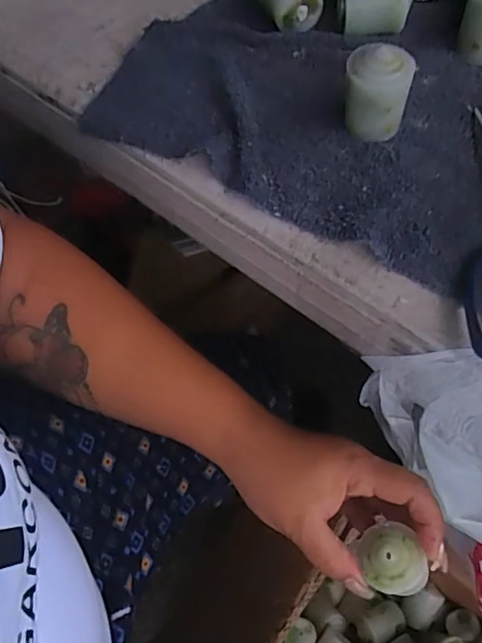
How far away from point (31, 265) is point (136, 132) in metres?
0.108

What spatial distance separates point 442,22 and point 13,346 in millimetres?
363

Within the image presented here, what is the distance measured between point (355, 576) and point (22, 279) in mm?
257

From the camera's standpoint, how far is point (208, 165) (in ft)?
1.103

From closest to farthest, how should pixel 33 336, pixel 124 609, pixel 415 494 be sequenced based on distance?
pixel 415 494 < pixel 33 336 < pixel 124 609

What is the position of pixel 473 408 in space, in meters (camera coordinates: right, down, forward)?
(0.120, 0.045, 0.270)

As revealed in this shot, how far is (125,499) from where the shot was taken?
391 mm

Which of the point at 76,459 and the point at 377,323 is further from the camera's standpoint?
the point at 76,459

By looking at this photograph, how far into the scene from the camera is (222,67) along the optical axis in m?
0.378

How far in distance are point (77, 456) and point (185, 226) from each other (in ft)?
0.612

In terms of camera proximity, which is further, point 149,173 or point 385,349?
point 149,173

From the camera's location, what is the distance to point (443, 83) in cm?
37.1

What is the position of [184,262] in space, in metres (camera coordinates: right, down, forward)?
(-0.076, -0.078, 0.752)

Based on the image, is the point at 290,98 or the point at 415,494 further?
the point at 290,98

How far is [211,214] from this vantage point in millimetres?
337

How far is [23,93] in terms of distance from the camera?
0.406 m

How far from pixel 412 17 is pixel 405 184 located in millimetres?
152

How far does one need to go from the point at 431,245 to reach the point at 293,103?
137 millimetres

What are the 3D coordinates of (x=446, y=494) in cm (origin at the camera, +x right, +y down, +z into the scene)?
(13.4, 11.3, 33.7)

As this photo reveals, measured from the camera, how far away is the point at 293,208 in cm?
31.9

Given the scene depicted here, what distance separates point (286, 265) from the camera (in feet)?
1.030

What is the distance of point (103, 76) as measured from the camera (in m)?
0.393

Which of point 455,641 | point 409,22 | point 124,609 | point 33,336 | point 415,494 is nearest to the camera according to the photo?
point 415,494
